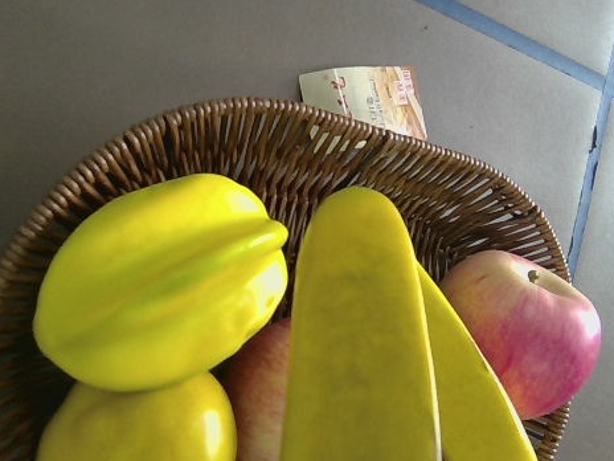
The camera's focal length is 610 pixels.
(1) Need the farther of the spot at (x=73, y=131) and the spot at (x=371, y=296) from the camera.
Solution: spot at (x=73, y=131)
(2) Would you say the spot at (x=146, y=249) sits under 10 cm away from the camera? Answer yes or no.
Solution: no
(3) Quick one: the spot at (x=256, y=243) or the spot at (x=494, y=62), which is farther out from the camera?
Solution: spot at (x=494, y=62)
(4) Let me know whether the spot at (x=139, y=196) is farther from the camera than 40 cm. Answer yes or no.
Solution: no
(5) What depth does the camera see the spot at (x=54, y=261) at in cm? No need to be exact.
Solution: 21
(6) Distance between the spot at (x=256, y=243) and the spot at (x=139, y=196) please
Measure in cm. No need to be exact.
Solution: 5
